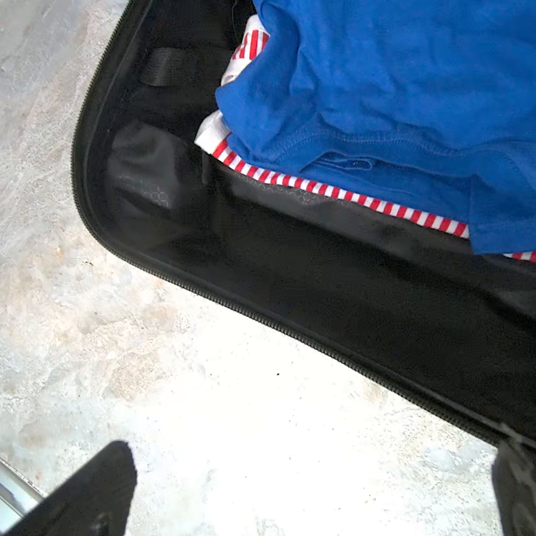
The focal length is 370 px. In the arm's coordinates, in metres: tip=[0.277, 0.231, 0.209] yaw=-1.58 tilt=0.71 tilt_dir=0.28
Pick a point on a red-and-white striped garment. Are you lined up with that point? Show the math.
Red-and-white striped garment: at (365, 197)
Spot straight below the gripper: (361, 376)
Offset right in the image ≈ 0.011 m
Offset up in the image ≈ 0.113 m
Image right, in the arm's axes = (cos(yaw), sin(yaw)) = (cos(-1.58), sin(-1.58)) = (-0.009, -1.000)
Image up, in the arm's axes = (-sin(yaw), cos(yaw)) = (1.000, -0.009)
Move = offset right * image right + offset up * image up = 0.011 * (-0.009, -1.000) + 0.113 * (1.000, -0.009) = (0.113, -0.012) m
Goal = tip + move = (0.277, 0.231) + (0.113, -0.012) = (0.390, 0.219) m
Distance to move = sqrt(0.113^2 + (-0.012)^2) = 0.114 m
Lined up (within 0.02 m)? 0.114 >= 0.02, so no
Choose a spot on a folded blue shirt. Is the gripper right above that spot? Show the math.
Folded blue shirt: at (468, 85)
Spot straight below the gripper: (361, 376)
Offset right in the image ≈ 0.079 m
Offset up in the image ≈ 0.172 m
Image right, in the arm's axes = (cos(yaw), sin(yaw)) = (cos(-1.58), sin(-1.58)) = (-0.009, -1.000)
Image up, in the arm's axes = (-sin(yaw), cos(yaw)) = (1.000, -0.009)
Move = offset right * image right + offset up * image up = 0.079 * (-0.009, -1.000) + 0.172 * (1.000, -0.009) = (0.171, -0.081) m
Goal = tip + move = (0.277, 0.231) + (0.171, -0.081) = (0.448, 0.150) m
Distance to move = sqrt(0.171^2 + (-0.081)^2) = 0.189 m
Lined up (within 0.02 m)? 0.189 >= 0.02, so no
